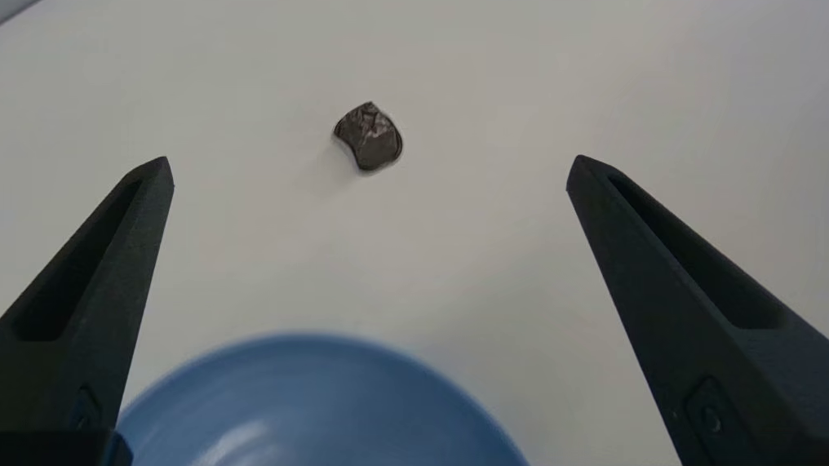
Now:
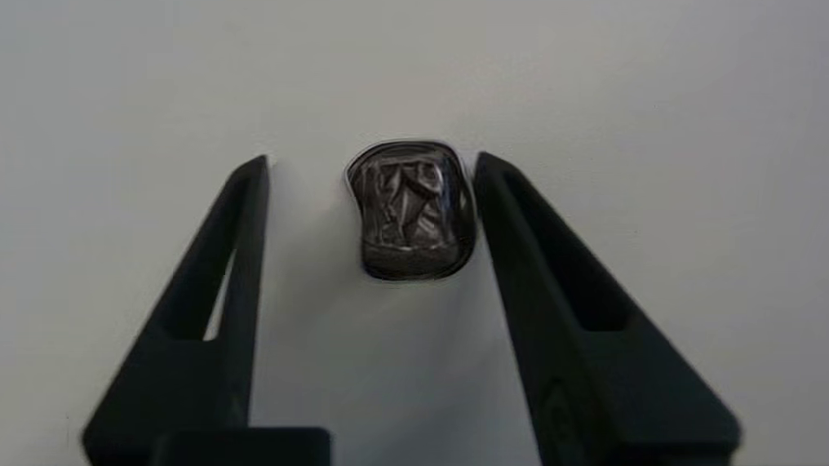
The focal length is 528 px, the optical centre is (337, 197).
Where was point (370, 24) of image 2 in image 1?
[339, 66]
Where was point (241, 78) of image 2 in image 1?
[277, 92]
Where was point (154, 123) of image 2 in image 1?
[234, 114]
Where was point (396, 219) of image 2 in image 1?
[356, 143]
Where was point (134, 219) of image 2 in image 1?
[225, 158]
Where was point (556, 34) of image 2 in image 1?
[427, 69]
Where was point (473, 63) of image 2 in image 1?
[389, 82]
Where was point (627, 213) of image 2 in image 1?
[466, 145]
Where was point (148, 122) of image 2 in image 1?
[231, 114]
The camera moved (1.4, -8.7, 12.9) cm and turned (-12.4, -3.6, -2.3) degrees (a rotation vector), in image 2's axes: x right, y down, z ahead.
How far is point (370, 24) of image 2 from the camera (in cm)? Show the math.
Match in image 1: (339, 66)
Lens distortion: small
With the camera's turn undone = (339, 66) rotated by (12.4, 3.6, 2.3) degrees = (382, -64)
Parallax in y = -64 − 24 = -88 px
Pixels from centre = -64 − 197 = -261 px
Depth = (focal length × move down − pixels from centre × move ahead) ÷ parallax = (528 × (-8.7) − (-261) × 12.9) ÷ (-88) = (-4593.6 − (-3366.9)) ÷ (-88) = -1226.7 ÷ (-88) = 13.9 cm
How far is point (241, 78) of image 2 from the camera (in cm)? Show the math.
Match in image 1: (277, 92)
Lens distortion: small
With the camera's turn undone = (277, 92) rotated by (12.4, 3.6, 2.3) degrees = (314, -35)
Parallax in y = -35 − 78 = -113 px
Pixels from centre = -35 − 197 = -232 px
Depth = (focal length × move down − pixels from centre × move ahead) ÷ parallax = (528 × (-8.7) − (-232) × 12.9) ÷ (-113) = (-4593.6 − (-2992.8)) ÷ (-113) = -1600.8 ÷ (-113) = 14.2 cm
